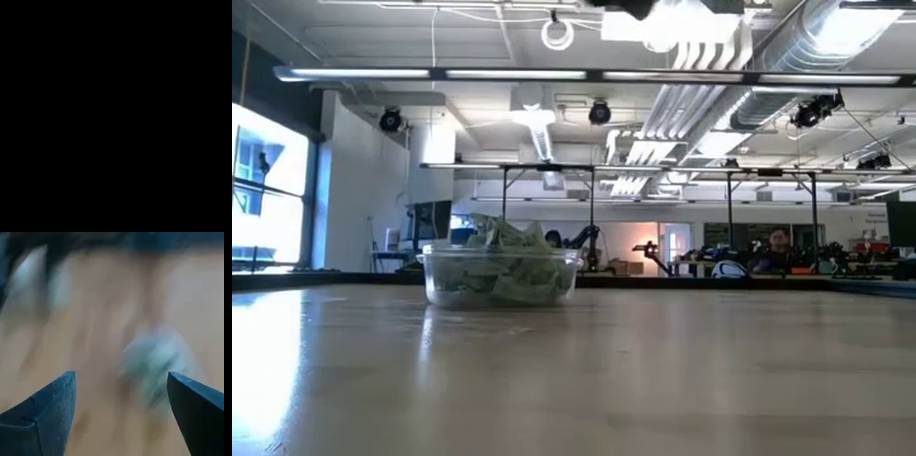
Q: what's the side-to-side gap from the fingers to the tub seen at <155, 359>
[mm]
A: 93 millimeters to the right
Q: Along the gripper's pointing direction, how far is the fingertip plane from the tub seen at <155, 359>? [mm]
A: 277 millimeters
